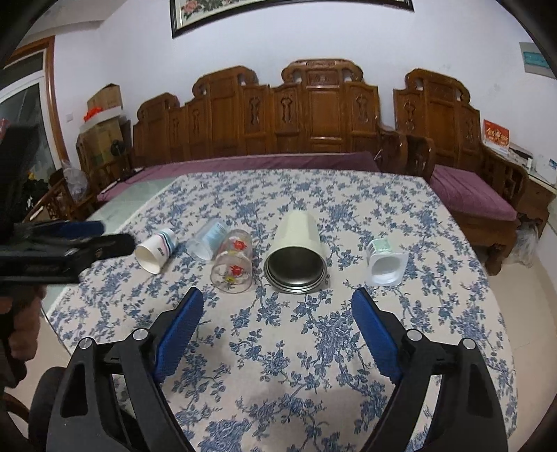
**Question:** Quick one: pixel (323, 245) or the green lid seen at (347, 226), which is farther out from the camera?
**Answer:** I don't see the green lid anywhere in the frame.

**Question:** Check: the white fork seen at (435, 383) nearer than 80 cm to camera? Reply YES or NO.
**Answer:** I can't tell, because I don't see any white fork.

**Question:** paper cup visible? Reply YES or NO.
**Answer:** YES.

**Question:** What's the depth to pixel (404, 183)?
**Answer:** 60.3 cm.

**Question:** Need depth of the cream metal-lined tumbler seen at (297, 253) from the camera.
**Answer:** 33.0 cm.

**Question:** What is the distance between the camera and pixel (185, 263)?
**Answer:** 40.5 cm.

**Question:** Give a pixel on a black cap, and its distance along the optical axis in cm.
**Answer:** I don't see a black cap.

